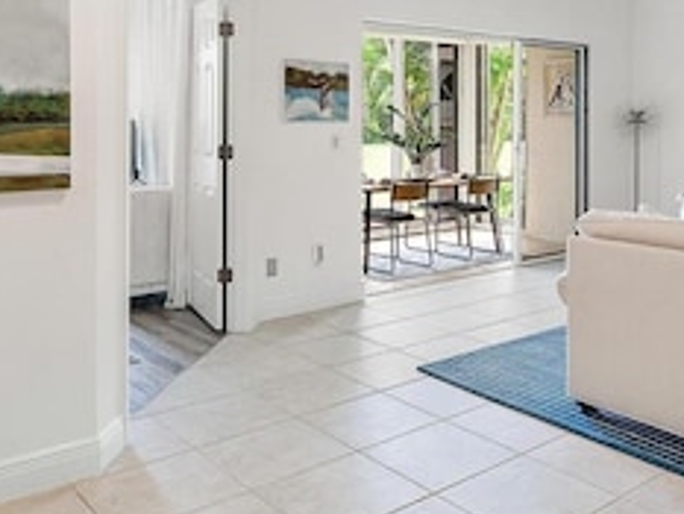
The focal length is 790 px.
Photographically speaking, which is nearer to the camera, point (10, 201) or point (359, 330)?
point (10, 201)

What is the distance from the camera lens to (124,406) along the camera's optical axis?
11.4ft

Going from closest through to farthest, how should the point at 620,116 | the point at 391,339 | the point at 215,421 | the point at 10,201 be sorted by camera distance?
the point at 10,201 → the point at 215,421 → the point at 391,339 → the point at 620,116

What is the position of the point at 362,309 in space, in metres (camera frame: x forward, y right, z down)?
(5.44, 0.18, 0.32)

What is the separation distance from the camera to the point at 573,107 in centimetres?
692

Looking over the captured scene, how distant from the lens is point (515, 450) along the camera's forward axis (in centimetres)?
320

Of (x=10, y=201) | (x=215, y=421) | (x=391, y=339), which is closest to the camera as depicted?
(x=10, y=201)

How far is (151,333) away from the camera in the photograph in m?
5.06

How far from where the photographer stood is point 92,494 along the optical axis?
3.05 m

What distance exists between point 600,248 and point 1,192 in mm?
2272

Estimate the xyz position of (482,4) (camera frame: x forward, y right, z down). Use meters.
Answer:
(5.96, 1.13, -2.00)

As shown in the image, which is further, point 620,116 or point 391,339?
point 620,116

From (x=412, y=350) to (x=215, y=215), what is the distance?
150 cm

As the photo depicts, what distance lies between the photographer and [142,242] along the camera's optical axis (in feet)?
18.9

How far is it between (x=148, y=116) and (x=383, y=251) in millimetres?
2714

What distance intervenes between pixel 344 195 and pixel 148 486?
8.97 feet

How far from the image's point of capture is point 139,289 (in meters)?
5.76

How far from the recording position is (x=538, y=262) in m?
6.90

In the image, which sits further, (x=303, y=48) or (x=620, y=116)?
(x=620, y=116)

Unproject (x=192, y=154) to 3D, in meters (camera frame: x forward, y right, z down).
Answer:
(5.54, -0.97, -0.73)

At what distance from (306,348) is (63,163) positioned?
204 centimetres

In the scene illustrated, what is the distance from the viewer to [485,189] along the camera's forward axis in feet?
23.5

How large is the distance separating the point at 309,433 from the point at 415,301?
2.33 meters
